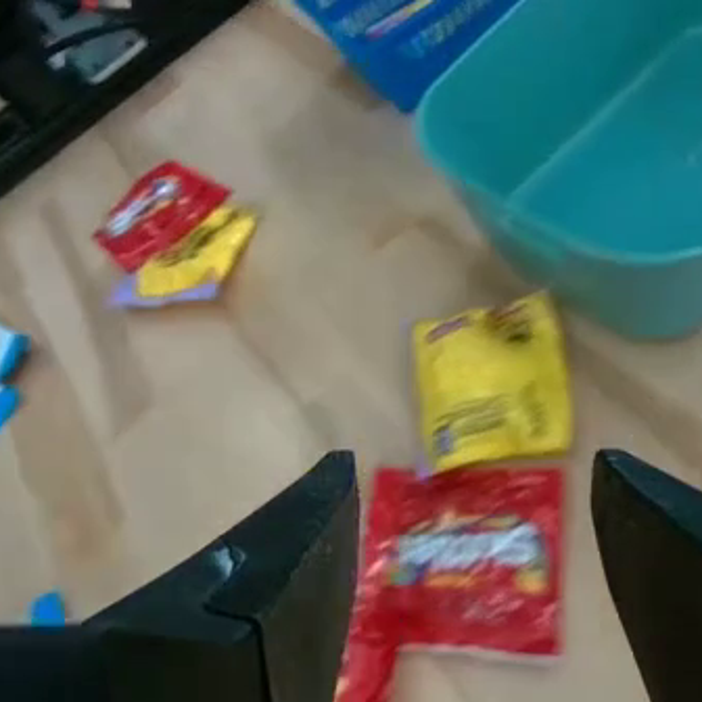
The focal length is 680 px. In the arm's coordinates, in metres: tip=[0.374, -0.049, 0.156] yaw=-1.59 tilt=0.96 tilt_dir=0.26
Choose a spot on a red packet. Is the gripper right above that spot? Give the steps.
Red packet: pixel (464, 563)
Spot straight below the gripper: (626, 649)
Error right in the picture ≈ -0.056 m
Error up in the picture ≈ 0.034 m
Picture right, in the arm's axes = (cos(yaw), sin(yaw)) = (cos(-1.59), sin(-1.59)) = (-0.019, -1.000)
Picture up, in the arm's axes = (-sin(yaw), cos(yaw)) = (1.000, -0.019)
Move = error right · picture right + error up · picture up = -0.056 · (-0.019, -1.000) + 0.034 · (1.000, -0.019) = (0.035, 0.055) m
New position = tip + move = (0.374, -0.049) + (0.035, 0.055) = (0.409, 0.006) m
Distance to move = √(0.035² + 0.055²) = 0.065 m
Lined up (within 0.02 m)? 0.065 ≥ 0.02, so no
